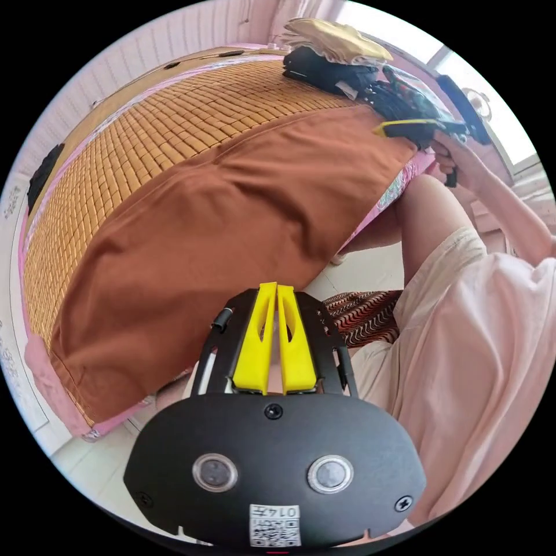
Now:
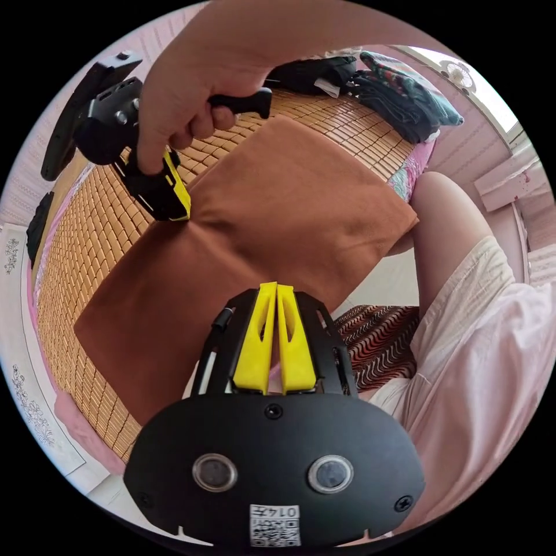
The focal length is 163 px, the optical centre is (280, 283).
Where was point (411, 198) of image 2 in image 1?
[404, 191]
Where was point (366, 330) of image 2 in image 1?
[350, 308]
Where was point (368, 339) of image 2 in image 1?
[351, 313]
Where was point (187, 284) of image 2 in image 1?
[204, 205]
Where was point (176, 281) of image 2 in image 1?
[194, 202]
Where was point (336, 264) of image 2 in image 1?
[334, 213]
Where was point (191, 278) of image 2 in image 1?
[209, 201]
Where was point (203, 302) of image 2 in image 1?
[216, 221]
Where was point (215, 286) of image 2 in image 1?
[230, 210]
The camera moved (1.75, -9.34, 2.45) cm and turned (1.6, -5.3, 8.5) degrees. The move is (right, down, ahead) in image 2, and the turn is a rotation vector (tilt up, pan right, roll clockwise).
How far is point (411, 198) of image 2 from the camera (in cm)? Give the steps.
Match in image 1: (404, 191)
Lens distortion: too large to triangulate
Depth ≈ 29.9 cm
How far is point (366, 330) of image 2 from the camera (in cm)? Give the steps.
Match in image 1: (350, 308)
Lens distortion: too large to triangulate
Depth ≈ 47.5 cm
